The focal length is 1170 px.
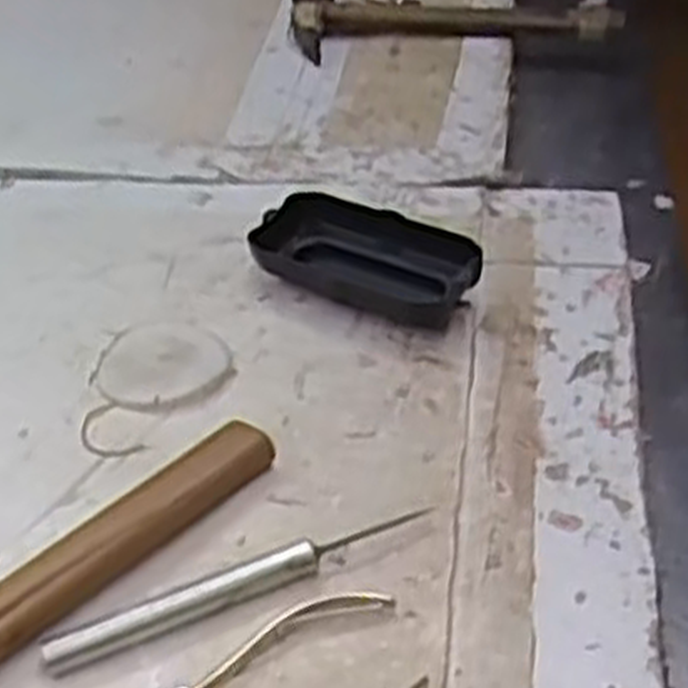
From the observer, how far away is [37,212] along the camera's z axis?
65.7 cm

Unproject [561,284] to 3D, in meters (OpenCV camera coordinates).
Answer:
(0.107, -0.029, 0.573)

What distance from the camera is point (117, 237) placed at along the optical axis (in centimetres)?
63.3

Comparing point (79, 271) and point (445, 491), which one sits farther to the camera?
point (79, 271)

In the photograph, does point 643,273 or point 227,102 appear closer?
point 643,273

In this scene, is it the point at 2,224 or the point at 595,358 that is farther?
the point at 2,224

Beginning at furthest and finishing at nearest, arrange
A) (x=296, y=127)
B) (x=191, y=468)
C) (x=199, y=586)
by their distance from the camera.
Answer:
1. (x=296, y=127)
2. (x=191, y=468)
3. (x=199, y=586)

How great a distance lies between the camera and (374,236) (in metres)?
0.584

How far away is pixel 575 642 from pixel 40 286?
0.331m

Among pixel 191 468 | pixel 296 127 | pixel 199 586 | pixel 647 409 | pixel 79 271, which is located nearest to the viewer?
pixel 199 586

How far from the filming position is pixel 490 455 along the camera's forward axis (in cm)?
47.9

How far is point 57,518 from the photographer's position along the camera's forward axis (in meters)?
0.467

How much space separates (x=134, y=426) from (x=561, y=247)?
0.781ft

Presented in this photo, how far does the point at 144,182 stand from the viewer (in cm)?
68.0

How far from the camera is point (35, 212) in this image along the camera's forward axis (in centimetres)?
65.8

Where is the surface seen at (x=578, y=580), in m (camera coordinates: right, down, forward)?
(0.086, 0.087, 0.422)

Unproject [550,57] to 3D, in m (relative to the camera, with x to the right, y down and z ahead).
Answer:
(0.144, -0.199, 0.828)

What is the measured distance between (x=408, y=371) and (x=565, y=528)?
0.115 metres

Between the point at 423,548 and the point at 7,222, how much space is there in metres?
0.328

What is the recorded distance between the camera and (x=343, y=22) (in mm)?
819

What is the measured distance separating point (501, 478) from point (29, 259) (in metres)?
0.289

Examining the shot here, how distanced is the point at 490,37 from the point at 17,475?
0.472m

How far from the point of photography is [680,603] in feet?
1.418
